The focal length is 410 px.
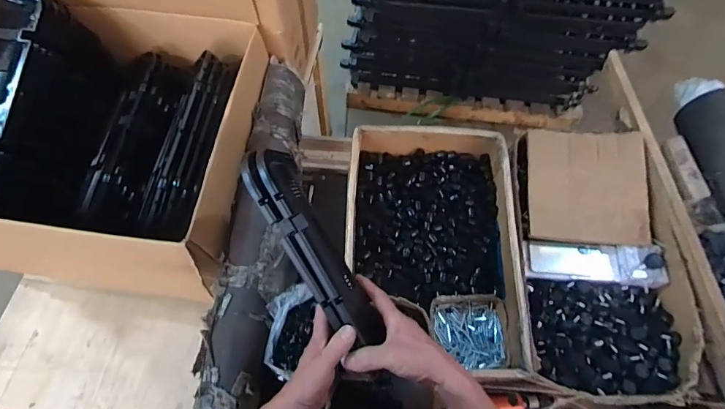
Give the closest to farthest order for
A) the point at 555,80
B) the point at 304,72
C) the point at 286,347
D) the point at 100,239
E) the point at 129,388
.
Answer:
the point at 286,347 → the point at 129,388 → the point at 100,239 → the point at 304,72 → the point at 555,80

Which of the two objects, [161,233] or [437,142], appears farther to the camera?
[437,142]

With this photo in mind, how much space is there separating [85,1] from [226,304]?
0.787 meters

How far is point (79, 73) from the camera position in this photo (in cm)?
91.0

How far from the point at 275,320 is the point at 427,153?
527 millimetres

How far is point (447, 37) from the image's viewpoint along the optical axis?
5.826 ft

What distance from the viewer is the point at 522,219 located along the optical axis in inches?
36.43

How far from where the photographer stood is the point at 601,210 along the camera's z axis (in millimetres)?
913

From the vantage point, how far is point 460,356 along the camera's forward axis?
844 millimetres

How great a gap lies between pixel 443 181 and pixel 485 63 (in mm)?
1056

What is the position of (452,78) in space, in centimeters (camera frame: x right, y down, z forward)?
(40.5, -56.3, 184.2)

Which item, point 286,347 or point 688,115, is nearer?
point 286,347

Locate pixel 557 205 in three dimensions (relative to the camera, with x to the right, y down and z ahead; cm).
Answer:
(43.4, 0.2, 91.6)

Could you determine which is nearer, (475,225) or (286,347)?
(286,347)

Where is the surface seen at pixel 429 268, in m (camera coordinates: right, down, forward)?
(0.153, 0.147, 0.940)

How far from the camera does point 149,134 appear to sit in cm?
96.0

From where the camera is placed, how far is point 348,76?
191.7cm

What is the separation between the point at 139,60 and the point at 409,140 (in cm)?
69.1

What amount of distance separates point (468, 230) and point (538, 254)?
0.163 meters

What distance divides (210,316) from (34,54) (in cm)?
63.7

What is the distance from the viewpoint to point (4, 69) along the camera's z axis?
0.818 metres

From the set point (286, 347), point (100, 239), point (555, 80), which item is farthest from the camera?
point (555, 80)

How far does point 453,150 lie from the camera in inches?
39.44
